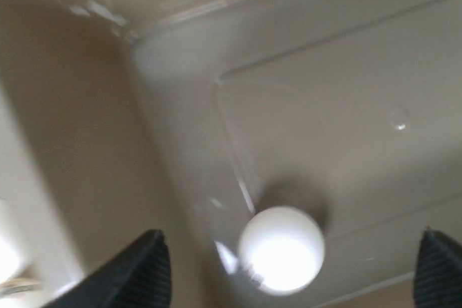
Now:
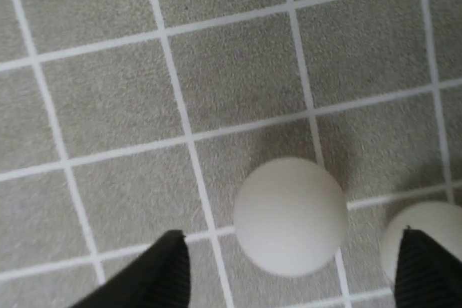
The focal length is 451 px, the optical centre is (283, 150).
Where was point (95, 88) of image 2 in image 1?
out of view
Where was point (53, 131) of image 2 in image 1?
out of view
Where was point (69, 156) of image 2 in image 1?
out of view
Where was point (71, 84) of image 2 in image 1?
out of view
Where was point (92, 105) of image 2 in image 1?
out of view
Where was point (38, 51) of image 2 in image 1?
out of view
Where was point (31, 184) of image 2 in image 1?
out of view
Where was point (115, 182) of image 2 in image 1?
out of view
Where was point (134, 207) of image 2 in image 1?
out of view
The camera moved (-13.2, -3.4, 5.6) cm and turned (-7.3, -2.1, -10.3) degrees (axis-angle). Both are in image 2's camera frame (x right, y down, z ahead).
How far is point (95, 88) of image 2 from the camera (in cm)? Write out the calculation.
In image 1: out of view, so can't triangulate
Depth ~ 16.8 cm
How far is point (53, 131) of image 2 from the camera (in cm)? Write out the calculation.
In image 1: out of view, so can't triangulate
Depth ~ 17.0 cm
